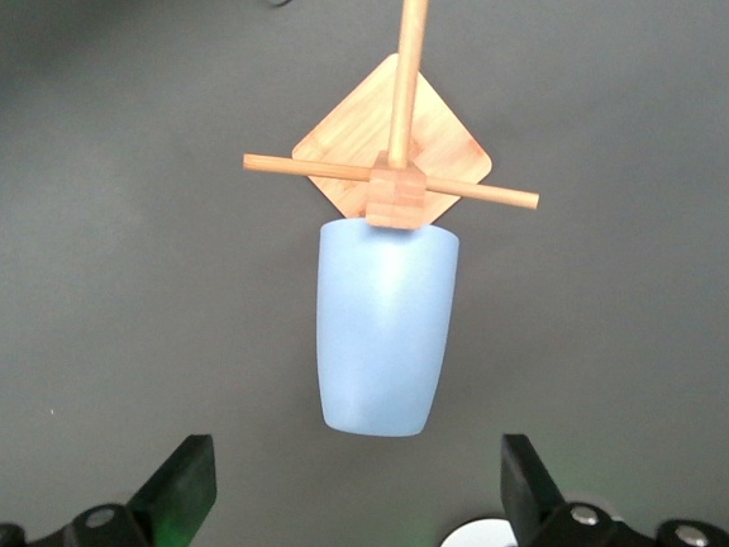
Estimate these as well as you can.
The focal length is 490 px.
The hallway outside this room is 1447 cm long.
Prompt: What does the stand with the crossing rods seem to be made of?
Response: It seems to be made of light-coloured wood.

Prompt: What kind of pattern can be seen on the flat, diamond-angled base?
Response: Faint wood grain lines

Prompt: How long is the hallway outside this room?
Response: 1447 cm

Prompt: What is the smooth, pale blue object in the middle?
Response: A cup

Prompt: Which of these two is further from the camera: the cup at [384, 334], pixel [330, 486]? Answer in a sentence.
Response: Pixel [330, 486] is more distant.

